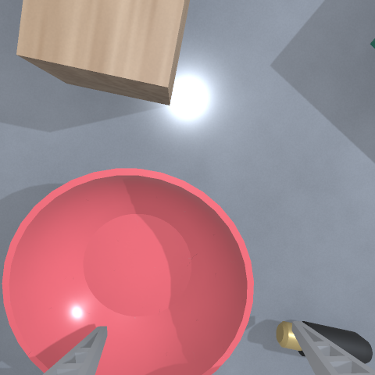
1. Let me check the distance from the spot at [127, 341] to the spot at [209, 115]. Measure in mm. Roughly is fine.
about 130 millimeters
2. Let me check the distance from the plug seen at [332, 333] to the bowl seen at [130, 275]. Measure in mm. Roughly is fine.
about 116 millimeters
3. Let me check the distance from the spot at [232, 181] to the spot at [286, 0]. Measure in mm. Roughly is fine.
about 96 millimeters
